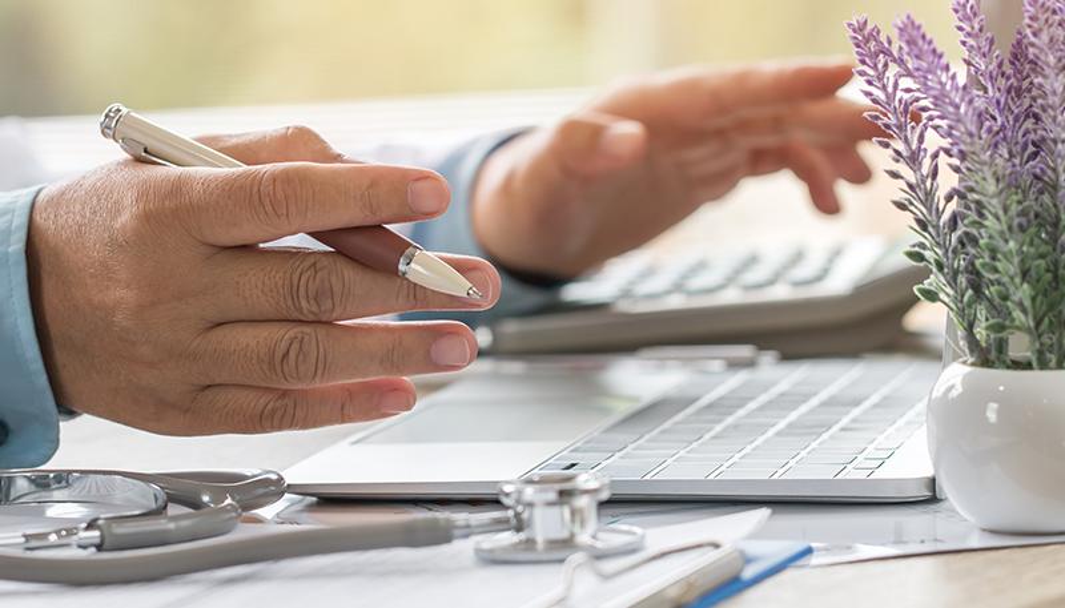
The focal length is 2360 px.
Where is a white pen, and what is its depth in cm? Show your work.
Position in the image: (340, 240)
Edges: (103, 117), (481, 298)
Size in the image = √((481 - 103)² + (298 - 117)²) = 419 px
True size ≈ 13.5 cm
Depth = focal length · true size / size in the image = 2360 · 13.5 / 419 = 76.0 cm
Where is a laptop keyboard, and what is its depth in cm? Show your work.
Position in the image: (766, 423)
Edges: (538, 467), (925, 395)
Size in the image = √((925 - 538)² + (467 - 395)²) = 394 px
True size ≈ 14.0 cm
Depth = focal length · true size / size in the image = 2360 · 14.0 / 394 = 83.9 cm
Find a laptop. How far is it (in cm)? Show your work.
Position in the image: (652, 431)
Edges: (285, 474), (919, 421)
Size in the image = √((919 - 285)² + (474 - 421)²) = 636 px
True size ≈ 22.4 cm
Depth = focal length · true size / size in the image = 2360 · 22.4 / 636 = 83.1 cm
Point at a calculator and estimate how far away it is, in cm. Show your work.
Position in the image: (728, 301)
Edges: (489, 329), (924, 277)
Size in the image = √((924 - 489)² + (329 - 277)²) = 438 px
True size ≈ 20.5 cm
Depth = focal length · true size / size in the image = 2360 · 20.5 / 438 = 110.5 cm
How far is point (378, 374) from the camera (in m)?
0.783
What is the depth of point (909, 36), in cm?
66.1
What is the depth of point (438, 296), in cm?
75.5
